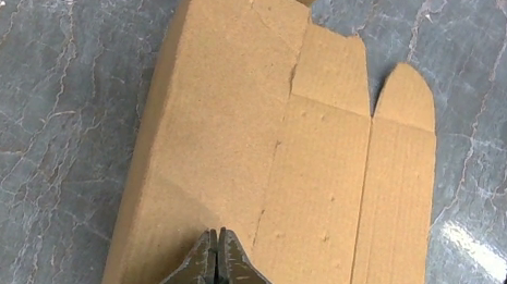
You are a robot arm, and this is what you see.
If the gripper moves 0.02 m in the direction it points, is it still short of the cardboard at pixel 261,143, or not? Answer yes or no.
yes
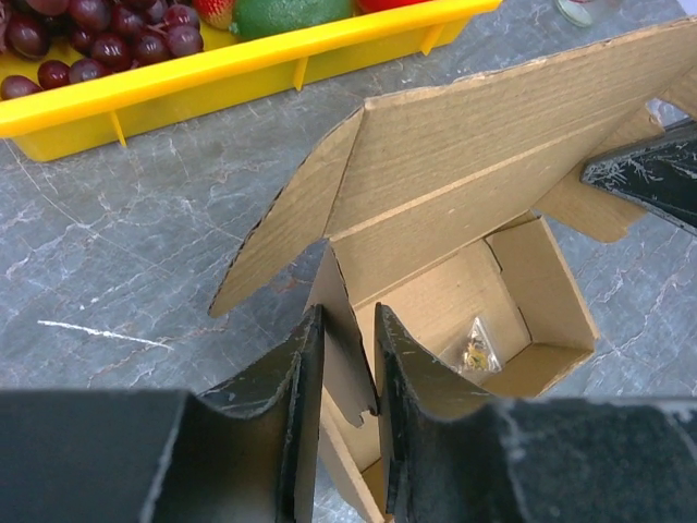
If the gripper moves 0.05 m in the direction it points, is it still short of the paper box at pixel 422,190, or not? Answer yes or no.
no
